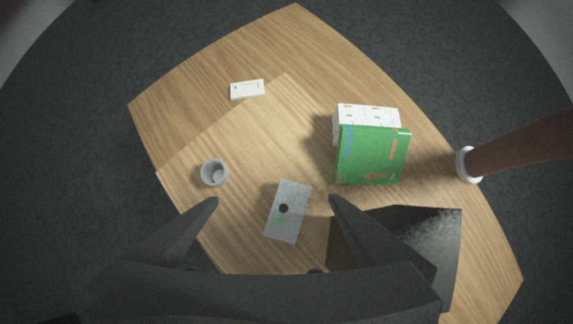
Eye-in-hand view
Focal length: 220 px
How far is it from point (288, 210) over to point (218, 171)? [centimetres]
15
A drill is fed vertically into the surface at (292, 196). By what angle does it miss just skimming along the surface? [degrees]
90
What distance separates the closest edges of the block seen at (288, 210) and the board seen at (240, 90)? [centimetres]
19
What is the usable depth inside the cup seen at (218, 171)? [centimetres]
4
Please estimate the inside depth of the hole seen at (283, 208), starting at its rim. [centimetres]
3
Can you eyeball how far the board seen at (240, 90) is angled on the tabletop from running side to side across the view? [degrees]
8
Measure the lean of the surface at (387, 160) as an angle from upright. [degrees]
46
